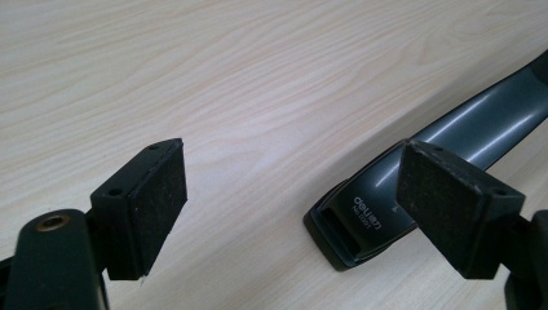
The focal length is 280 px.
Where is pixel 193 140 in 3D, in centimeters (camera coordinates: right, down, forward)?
(-6.3, -1.2, 22.0)

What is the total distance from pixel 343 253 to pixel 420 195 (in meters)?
0.10

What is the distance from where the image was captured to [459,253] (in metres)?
0.08

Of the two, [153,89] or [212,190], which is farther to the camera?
[153,89]

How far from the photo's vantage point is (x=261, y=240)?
0.19 metres

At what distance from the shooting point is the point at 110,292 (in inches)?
6.50

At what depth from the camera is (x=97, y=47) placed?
0.25m

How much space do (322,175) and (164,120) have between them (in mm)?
133

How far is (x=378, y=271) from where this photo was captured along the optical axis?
0.19m

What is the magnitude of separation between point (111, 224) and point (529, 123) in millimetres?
256

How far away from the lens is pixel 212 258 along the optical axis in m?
0.18

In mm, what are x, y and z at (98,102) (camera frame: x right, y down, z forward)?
(-141, -42, 224)

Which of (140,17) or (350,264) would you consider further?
(140,17)

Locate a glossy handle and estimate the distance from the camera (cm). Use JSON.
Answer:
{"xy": [478, 125], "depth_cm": 19.2}

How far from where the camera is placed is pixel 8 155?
0.20 metres

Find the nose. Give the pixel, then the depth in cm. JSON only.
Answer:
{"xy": [352, 222], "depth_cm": 17.0}

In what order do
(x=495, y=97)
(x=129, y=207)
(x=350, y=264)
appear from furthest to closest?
(x=495, y=97), (x=350, y=264), (x=129, y=207)

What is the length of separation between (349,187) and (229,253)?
0.09 m

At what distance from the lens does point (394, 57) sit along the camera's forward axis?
294 millimetres
